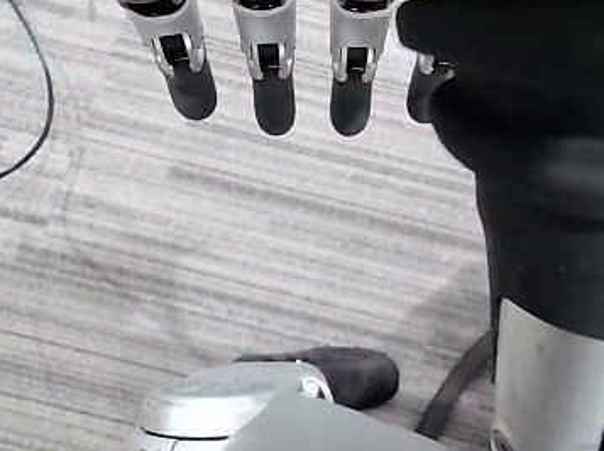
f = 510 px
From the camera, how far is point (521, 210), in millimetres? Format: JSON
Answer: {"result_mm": 63}
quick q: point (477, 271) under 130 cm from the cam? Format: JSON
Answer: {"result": true}
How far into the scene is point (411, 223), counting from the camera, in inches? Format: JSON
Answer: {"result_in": 23.8}
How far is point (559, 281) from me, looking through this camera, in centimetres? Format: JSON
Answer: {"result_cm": 6.4}
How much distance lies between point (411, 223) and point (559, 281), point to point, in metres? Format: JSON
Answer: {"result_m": 0.550}
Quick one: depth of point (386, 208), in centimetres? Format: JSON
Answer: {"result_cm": 61.0}
